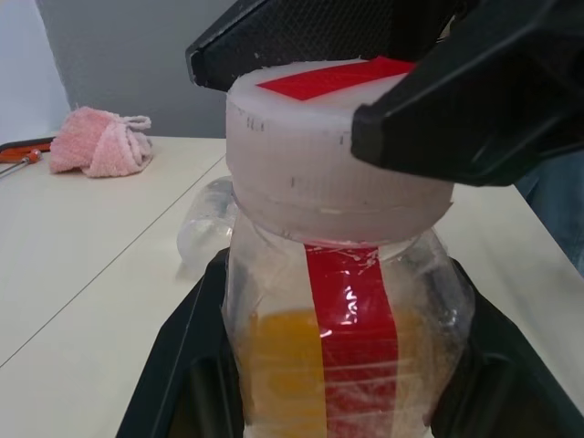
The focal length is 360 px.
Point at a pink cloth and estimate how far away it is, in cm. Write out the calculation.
Pixel: (96, 141)
Opposite edges: (98, 176), (106, 111)
Apparent size = √((106 - 98)² + (176 - 111)²) = 65 px
True size ≈ 9.4 cm
Depth = focal length · true size / apparent size = 360 · 9.4 / 65 = 52.1 cm
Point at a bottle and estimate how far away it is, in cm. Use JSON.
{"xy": [363, 346], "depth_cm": 5.6}
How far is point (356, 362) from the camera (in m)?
0.057
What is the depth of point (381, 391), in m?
0.060
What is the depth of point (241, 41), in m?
0.069
